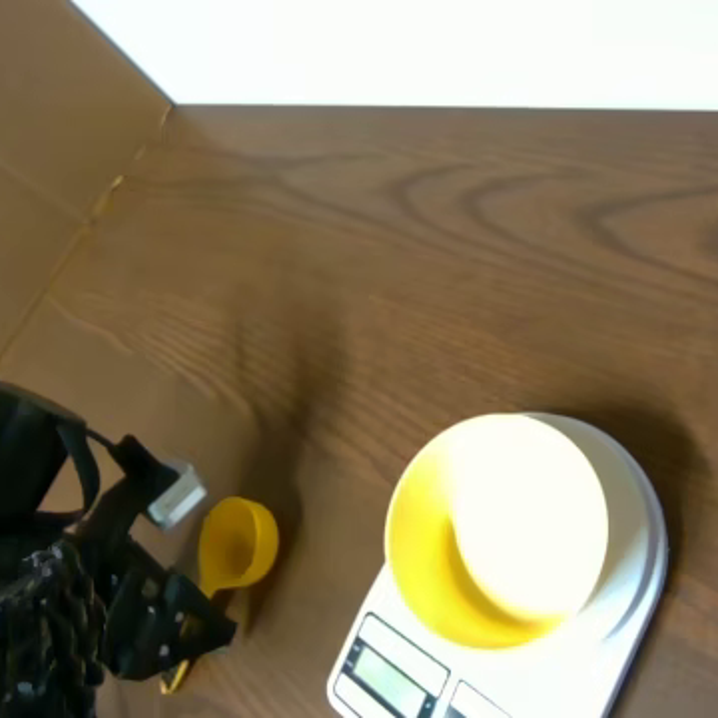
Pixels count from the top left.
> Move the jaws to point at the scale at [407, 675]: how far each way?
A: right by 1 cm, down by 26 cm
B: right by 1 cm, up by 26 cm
A
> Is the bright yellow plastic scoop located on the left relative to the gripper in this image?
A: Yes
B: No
A
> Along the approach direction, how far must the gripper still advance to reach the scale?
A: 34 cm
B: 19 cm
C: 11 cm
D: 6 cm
B
